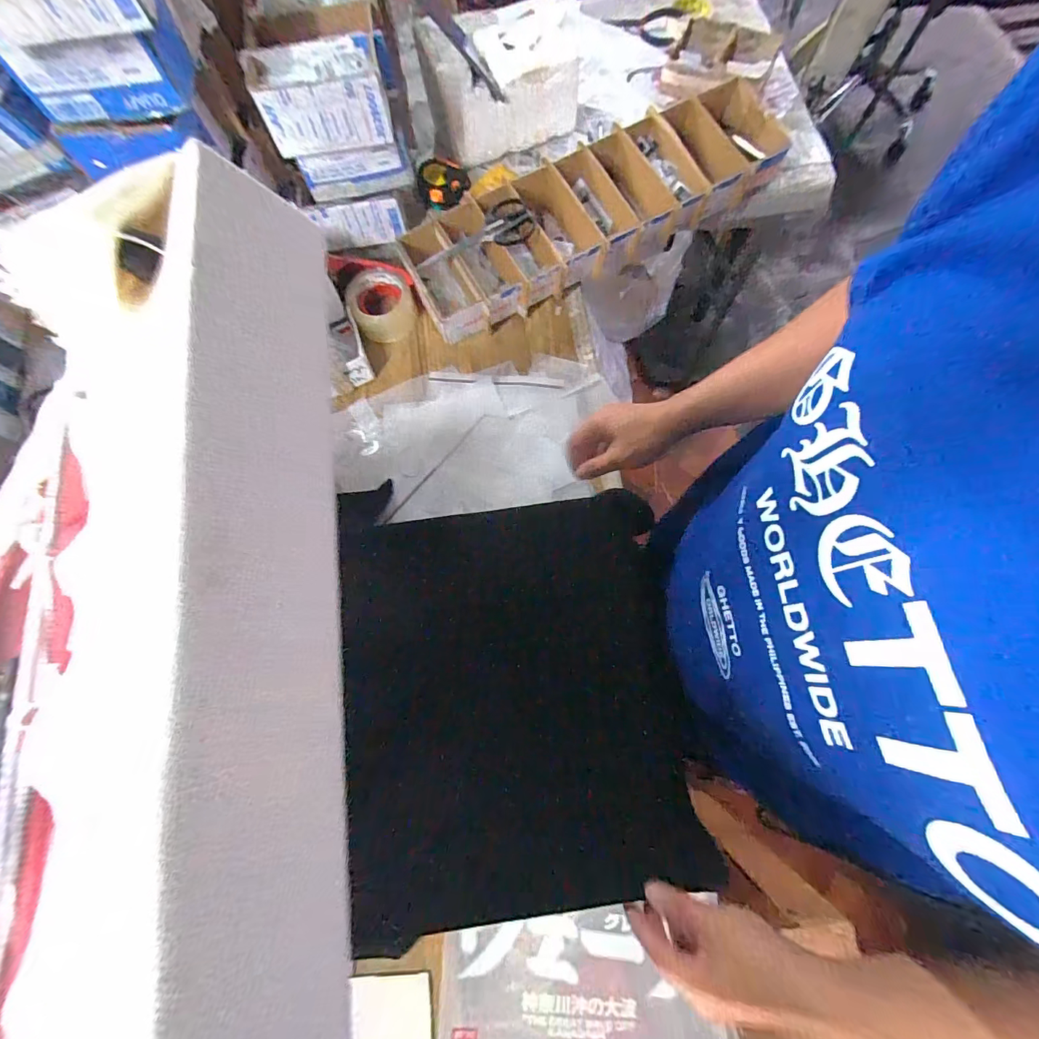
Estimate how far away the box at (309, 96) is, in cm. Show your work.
Opposite edges: (255, 106), (383, 86)
Physical size ≈ 16.5 cm
Apparent size = √((383 - 255)² + (106 - 86)²) = 130 px
Focal length ≈ 440 px
Depth = focal length × physical size / apparent size = 440 × 16.5 / 130 = 55.8 cm
